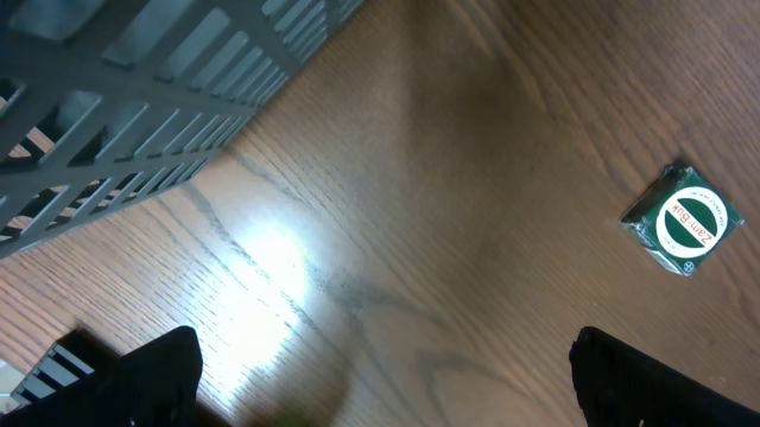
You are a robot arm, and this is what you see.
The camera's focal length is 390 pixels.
The small dark green box at column 679, row 220 lies ahead of the gripper tips, along the gripper axis, by 196mm.
For the fingers to line up with the small dark green box at column 679, row 220, the hand should shift 232mm right.
